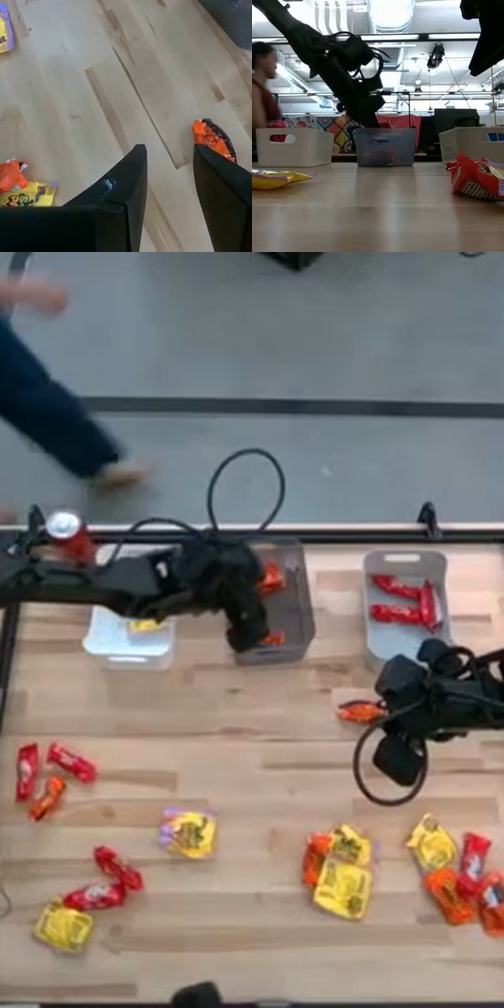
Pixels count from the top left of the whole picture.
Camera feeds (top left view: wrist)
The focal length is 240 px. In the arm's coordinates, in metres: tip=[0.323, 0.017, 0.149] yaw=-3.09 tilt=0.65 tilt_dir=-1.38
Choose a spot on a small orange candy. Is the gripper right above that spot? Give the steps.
Small orange candy: pixel (214, 138)
Where the gripper would land: (178, 173)
Gap right in the picture ≈ 0.037 m
Gap up in the picture ≈ 0.034 m
Picture right, in the arm's axes = (cos(yaw), sin(yaw)) = (cos(-3.09), sin(-3.09)) = (-0.999, -0.052)
Picture up, in the arm's axes = (-sin(yaw), cos(yaw)) = (0.052, -0.999)
Move = gap right × picture right + gap up × picture up = 0.037 × (-0.999, -0.052) + 0.034 × (0.052, -0.999) = (-0.035, -0.036) m
Goal = tip + move = (0.323, 0.017) + (-0.035, -0.036) = (0.288, -0.019) m
Length of the move = √((-0.035)² + (-0.036)²) = 0.050 m
Lined up (within 0.02 m)? 0.050 ≥ 0.02, so no
